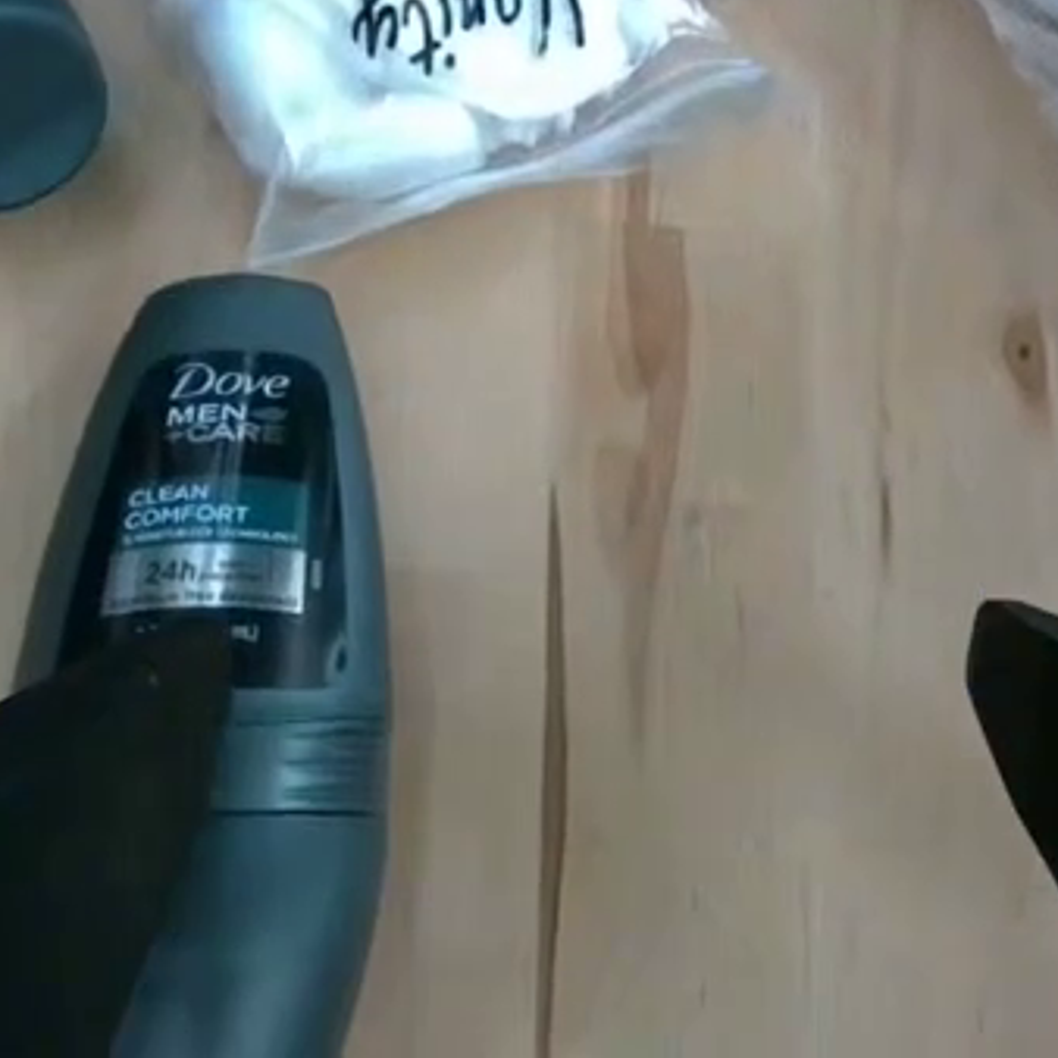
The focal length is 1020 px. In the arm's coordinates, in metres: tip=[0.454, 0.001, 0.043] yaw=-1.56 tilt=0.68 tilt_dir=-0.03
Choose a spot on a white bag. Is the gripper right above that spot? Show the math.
White bag: pixel (411, 57)
Spot straight below the gripper: (583, 711)
Error right in the image: about -0.028 m
Error up in the image: about 0.095 m
Image right, in the arm's axes = (cos(yaw), sin(yaw)) = (cos(-1.56), sin(-1.56)) = (0.011, -1.000)
Image up, in the arm's axes = (-sin(yaw), cos(yaw)) = (1.000, 0.011)
Move = error right * image right + error up * image up = -0.028 * (0.011, -1.000) + 0.095 * (1.000, 0.011) = (0.095, 0.029) m
Goal = tip + move = (0.454, 0.001) + (0.095, 0.029) = (0.549, 0.030) m
Length of the move = sqrt(0.095^2 + 0.029^2) = 0.099 m
Lined up (within 0.02 m)? 0.099 >= 0.02, so no
